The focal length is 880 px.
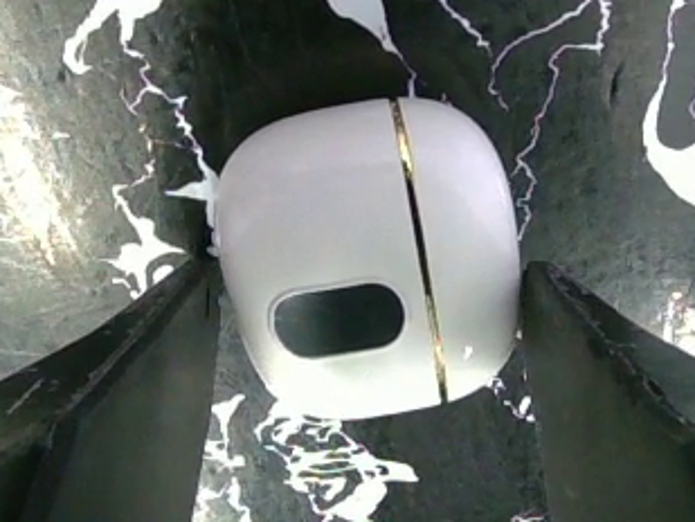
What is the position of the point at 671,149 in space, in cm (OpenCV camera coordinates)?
(5.5, -1.9, 14.6)

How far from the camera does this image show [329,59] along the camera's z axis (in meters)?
0.133

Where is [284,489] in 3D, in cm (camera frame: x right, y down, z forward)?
(-1.3, 4.6, 18.6)

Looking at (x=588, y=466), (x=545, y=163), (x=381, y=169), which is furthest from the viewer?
(x=545, y=163)

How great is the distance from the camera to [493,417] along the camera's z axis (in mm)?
179

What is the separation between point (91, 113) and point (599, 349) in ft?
0.272

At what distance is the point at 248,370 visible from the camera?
0.549ft

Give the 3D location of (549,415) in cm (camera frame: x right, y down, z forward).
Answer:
(2.8, 2.1, 12.2)

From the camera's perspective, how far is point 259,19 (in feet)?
0.421

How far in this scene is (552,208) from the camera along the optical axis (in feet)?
0.497

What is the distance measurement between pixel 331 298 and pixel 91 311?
52 millimetres

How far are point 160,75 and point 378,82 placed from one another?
0.109 feet

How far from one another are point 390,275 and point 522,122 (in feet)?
0.119

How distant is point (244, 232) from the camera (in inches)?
4.94

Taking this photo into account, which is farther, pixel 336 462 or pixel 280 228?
pixel 336 462

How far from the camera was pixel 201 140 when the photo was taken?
0.139 m

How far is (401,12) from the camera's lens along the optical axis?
0.129m

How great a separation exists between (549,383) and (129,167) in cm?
7.3

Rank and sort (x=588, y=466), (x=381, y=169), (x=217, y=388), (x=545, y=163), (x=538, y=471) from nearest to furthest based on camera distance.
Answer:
(x=588, y=466), (x=381, y=169), (x=545, y=163), (x=217, y=388), (x=538, y=471)

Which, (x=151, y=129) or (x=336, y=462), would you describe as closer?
(x=151, y=129)

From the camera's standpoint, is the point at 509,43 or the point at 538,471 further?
the point at 538,471

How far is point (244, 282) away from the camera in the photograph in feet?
0.423

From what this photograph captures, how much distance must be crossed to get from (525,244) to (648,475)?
8.1 cm
